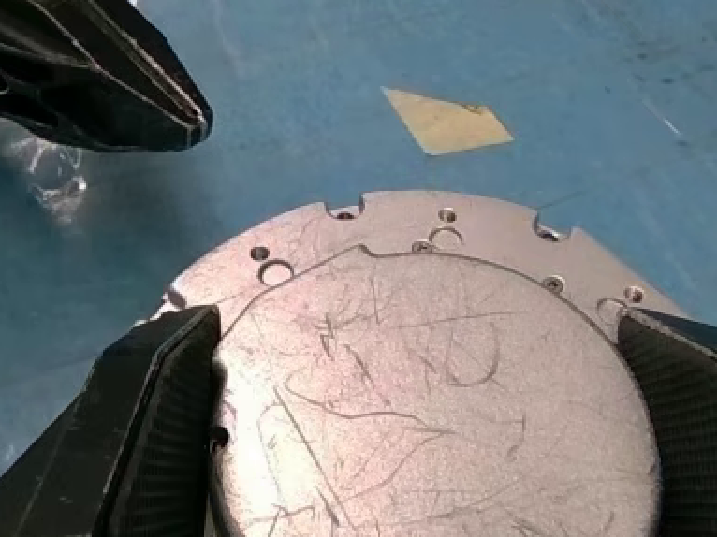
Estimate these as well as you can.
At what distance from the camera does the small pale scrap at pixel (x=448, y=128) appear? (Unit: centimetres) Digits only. 19.2
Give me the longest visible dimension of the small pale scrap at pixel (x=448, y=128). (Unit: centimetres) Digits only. 2.8
